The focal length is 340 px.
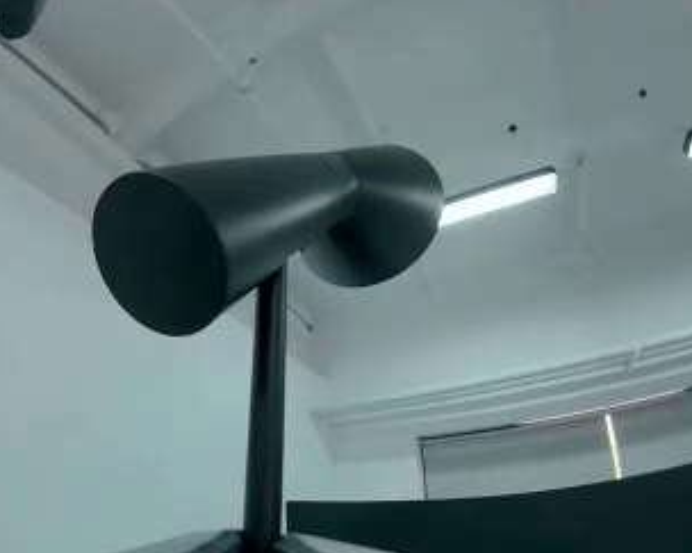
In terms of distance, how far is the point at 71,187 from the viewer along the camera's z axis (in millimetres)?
1730

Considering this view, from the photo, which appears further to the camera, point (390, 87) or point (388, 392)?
point (388, 392)

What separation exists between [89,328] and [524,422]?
3.447 m

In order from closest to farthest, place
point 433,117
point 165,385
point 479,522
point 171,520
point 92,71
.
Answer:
point 479,522 → point 171,520 → point 165,385 → point 92,71 → point 433,117

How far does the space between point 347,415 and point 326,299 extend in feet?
4.338

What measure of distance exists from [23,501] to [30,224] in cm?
125.9

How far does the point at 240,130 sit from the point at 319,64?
718 millimetres

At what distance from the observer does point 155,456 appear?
1.362 meters

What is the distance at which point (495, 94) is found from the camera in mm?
2399

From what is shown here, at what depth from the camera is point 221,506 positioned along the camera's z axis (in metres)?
1.621

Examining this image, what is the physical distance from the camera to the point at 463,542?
38.4cm

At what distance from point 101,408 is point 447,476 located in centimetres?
298.6

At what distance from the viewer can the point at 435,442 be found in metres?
3.112

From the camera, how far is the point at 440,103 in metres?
2.453

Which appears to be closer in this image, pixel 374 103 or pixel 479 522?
pixel 479 522

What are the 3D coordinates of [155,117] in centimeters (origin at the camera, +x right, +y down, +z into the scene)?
(-118.2, -113.2, 206.5)

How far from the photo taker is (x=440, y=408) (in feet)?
9.458

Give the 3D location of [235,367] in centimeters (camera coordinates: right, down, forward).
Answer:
(-77.1, 63.3, 228.7)

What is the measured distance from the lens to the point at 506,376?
2695 millimetres

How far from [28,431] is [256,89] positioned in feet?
7.727

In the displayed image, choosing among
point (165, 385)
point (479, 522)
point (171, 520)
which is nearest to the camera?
point (479, 522)

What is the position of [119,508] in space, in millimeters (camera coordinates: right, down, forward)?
(-964, 996, 1047)

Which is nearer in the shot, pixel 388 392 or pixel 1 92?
pixel 1 92
